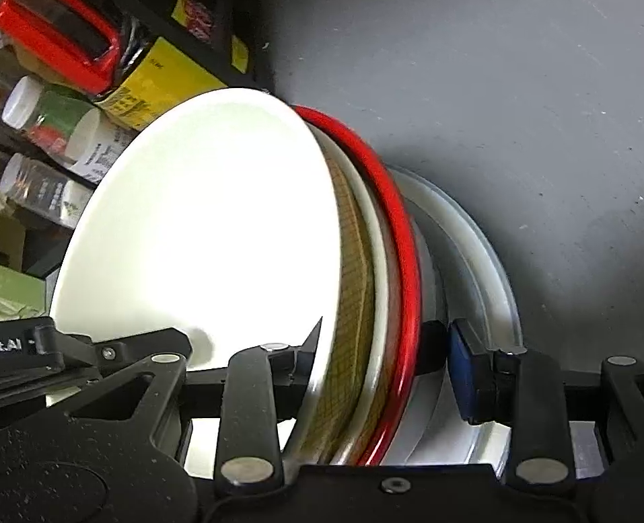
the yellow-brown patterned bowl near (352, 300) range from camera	112 millimetres.
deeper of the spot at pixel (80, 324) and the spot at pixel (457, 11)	The spot at pixel (457, 11).
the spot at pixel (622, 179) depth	194 millimetres.
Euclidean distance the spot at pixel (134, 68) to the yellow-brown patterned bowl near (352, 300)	242 millimetres.
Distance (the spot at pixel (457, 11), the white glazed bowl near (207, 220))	201 millimetres.
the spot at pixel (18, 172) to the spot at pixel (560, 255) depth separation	165 millimetres.
